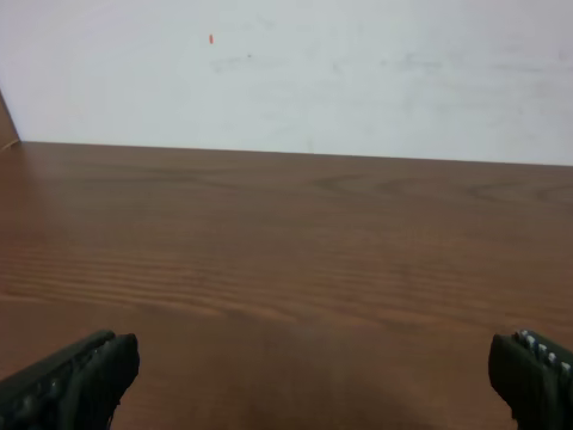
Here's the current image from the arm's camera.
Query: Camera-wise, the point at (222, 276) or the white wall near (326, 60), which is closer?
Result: The point at (222, 276)
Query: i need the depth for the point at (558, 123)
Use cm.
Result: 54.3 centimeters
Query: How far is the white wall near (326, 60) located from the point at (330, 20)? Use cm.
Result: 5.1 centimeters
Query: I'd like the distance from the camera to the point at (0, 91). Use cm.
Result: 65.5 centimeters
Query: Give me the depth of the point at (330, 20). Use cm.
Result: 52.5 centimeters
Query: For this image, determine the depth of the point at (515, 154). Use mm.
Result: 578 millimeters
